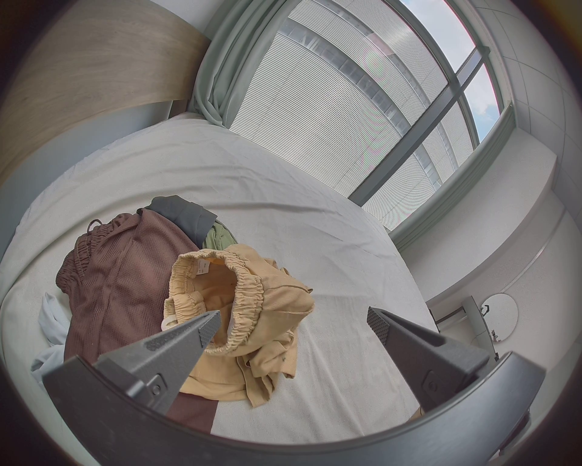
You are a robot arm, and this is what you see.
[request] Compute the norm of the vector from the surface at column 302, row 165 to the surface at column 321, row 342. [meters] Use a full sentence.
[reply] The distance separating the surface at column 302, row 165 and the surface at column 321, row 342 is roughly 1.218m.
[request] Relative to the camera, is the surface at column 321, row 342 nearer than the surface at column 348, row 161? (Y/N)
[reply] Y
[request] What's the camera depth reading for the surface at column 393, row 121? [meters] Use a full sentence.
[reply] In this image, the depth of the surface at column 393, row 121 is roughly 0.995m.
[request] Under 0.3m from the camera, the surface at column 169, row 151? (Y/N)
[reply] N
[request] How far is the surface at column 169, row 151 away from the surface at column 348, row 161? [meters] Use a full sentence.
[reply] The actual distance between the surface at column 169, row 151 and the surface at column 348, row 161 is close to 1.281m.
